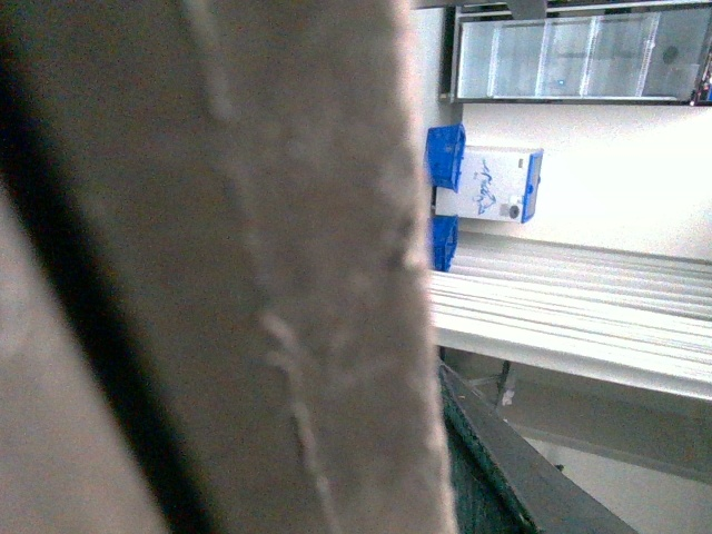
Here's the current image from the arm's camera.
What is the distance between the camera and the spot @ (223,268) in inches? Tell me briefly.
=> About 2.4 inches from the camera.
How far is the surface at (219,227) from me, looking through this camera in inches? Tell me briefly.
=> Around 2.4 inches.
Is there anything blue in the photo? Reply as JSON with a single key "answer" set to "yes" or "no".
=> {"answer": "yes"}
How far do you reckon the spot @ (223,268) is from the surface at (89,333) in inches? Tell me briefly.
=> About 0.9 inches.
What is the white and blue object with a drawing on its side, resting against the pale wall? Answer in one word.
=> Box
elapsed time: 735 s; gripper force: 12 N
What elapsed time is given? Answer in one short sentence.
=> The elapsed time is 735 s.
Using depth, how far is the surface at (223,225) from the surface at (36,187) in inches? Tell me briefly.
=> Best guess: 1.0 inches.
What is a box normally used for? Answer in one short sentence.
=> A box is normally used for holding, storing or carrying things.
